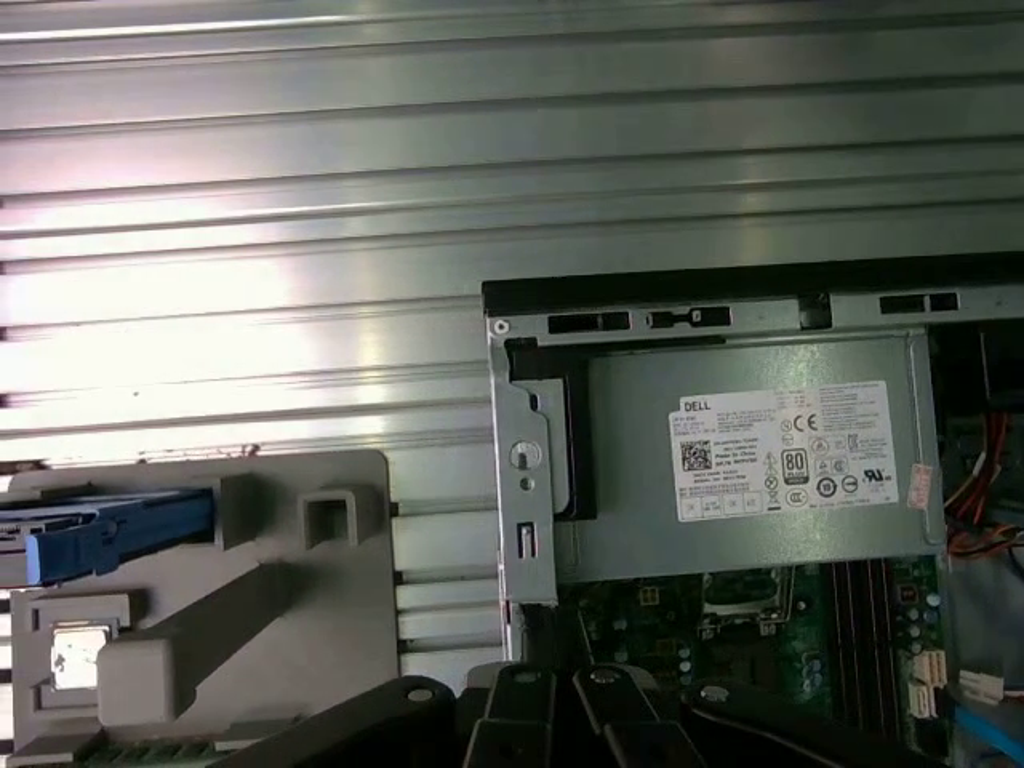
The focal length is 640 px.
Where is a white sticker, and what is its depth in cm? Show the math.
Pixel: (765, 452)
Edge pixels: (672, 460), (892, 441)
Apparent size = √((892 - 672)² + (460 - 441)²) = 221 px
Real size ≈ 7.8 cm
Distance = focal length × real size / apparent size = 640 × 7.8 / 221 = 22.6 cm
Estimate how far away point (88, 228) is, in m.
0.376
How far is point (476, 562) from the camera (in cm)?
37.0
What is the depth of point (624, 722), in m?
0.096
